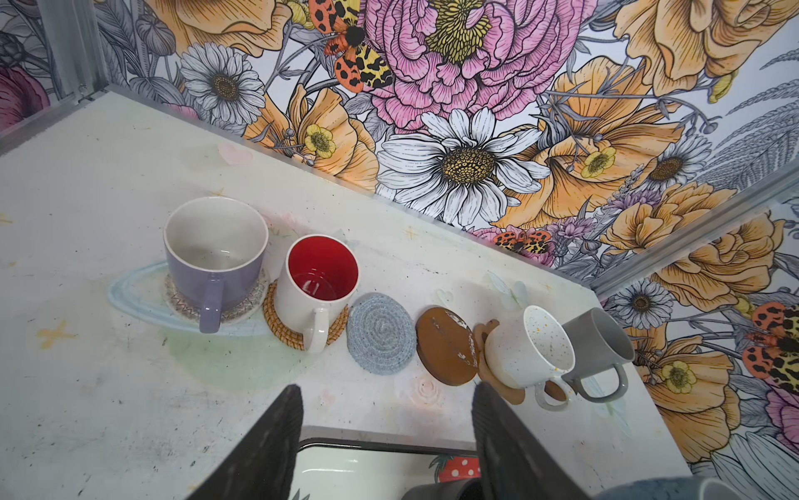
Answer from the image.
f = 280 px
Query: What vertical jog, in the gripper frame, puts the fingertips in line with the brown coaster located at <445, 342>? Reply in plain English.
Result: In the gripper's own frame, the vertical correction needed to align with the brown coaster located at <445, 342> is 0.229 m down.
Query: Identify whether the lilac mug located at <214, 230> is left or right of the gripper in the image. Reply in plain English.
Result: The lilac mug lies to the gripper's left.
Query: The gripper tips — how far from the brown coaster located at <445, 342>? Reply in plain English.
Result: Measured at the fingertips, my distance to the brown coaster located at <445, 342> is 0.351 m.
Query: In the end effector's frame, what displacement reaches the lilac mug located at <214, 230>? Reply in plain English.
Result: In the end effector's own frame, reaching the lilac mug located at <214, 230> takes a move of 0.192 m to the left, 0.044 m down and 0.228 m forward.
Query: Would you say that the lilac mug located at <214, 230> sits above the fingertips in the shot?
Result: Yes.
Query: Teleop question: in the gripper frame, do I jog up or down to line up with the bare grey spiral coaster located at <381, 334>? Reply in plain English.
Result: In gripper coordinates, the vertical direction toward the bare grey spiral coaster located at <381, 334> is down.
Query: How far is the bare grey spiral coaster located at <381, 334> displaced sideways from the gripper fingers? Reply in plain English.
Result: The sideways correction needed to align the end effector with the bare grey spiral coaster located at <381, 334> is 0.008 m to the left.
